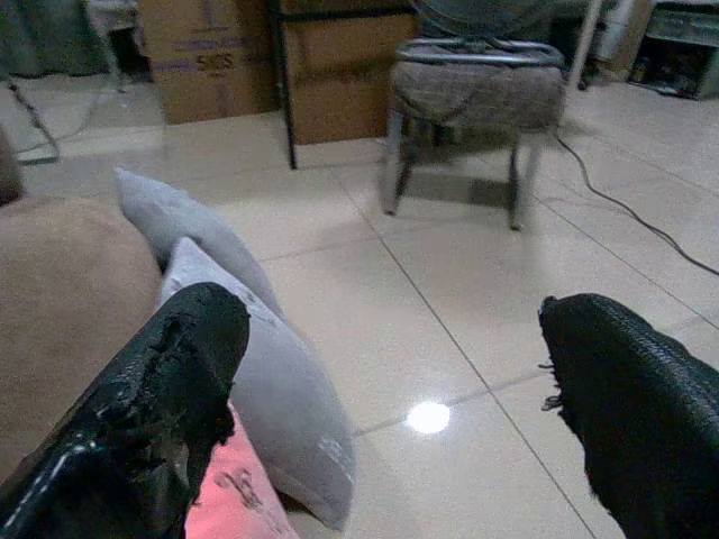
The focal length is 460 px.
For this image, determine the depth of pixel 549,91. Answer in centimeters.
About 104.5 cm
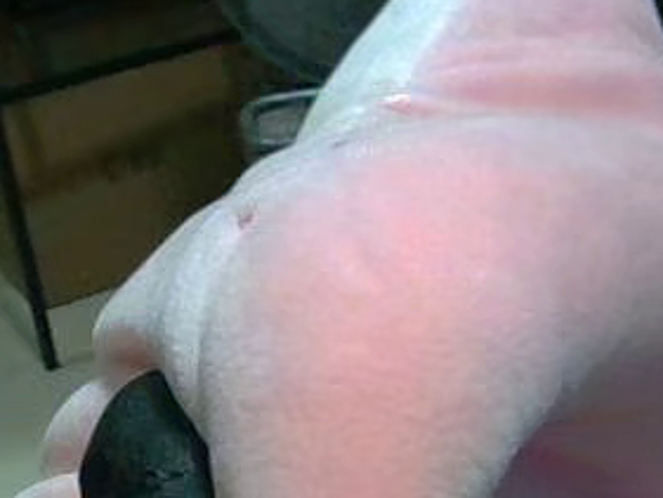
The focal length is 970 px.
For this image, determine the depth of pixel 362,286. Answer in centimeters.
About 6.2 cm
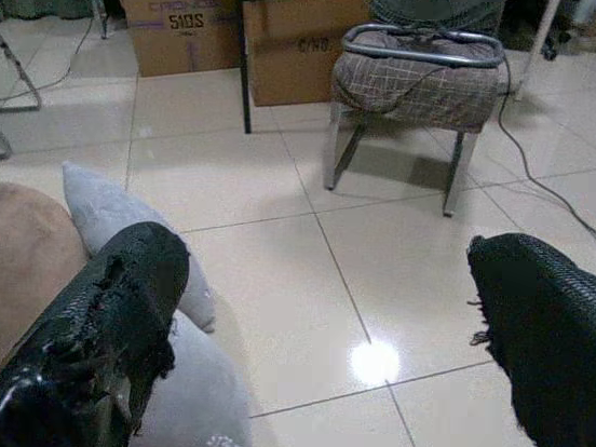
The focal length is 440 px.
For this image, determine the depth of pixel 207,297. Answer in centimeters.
About 97.7 cm
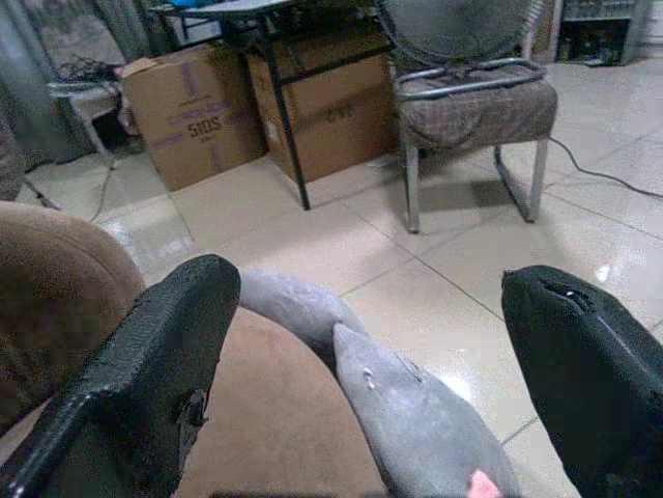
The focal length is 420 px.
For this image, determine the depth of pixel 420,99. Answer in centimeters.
About 118.9 cm
